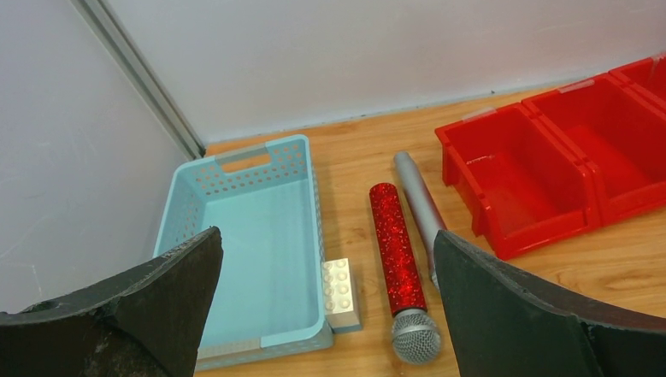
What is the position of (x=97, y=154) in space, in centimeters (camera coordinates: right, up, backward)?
(-32.7, 4.8, -50.9)

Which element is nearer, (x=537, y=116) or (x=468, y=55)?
(x=537, y=116)

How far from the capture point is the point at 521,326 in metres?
0.083

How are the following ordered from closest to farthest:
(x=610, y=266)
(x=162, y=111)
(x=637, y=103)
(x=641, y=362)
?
1. (x=641, y=362)
2. (x=610, y=266)
3. (x=637, y=103)
4. (x=162, y=111)

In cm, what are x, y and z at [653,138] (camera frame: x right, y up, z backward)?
(38.0, 5.9, -43.6)

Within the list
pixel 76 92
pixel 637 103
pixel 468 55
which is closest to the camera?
pixel 637 103

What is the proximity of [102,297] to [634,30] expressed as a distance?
0.751 meters

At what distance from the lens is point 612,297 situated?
15.08 inches

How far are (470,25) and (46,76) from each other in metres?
0.580

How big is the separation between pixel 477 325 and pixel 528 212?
41.4cm

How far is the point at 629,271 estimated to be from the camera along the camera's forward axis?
1.297 ft

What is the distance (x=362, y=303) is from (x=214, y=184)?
300 millimetres

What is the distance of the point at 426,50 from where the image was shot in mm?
588

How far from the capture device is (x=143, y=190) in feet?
1.916

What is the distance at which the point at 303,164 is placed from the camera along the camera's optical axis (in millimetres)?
568

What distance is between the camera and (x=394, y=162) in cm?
54.8

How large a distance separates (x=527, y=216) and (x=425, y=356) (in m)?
0.225

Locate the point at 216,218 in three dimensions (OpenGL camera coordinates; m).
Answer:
(-0.184, -0.047, -0.582)

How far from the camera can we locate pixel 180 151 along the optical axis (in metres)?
0.704

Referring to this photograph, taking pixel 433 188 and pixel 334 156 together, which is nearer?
pixel 433 188

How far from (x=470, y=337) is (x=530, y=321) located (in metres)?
0.036

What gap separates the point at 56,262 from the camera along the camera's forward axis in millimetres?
423

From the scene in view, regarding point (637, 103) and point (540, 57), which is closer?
point (637, 103)
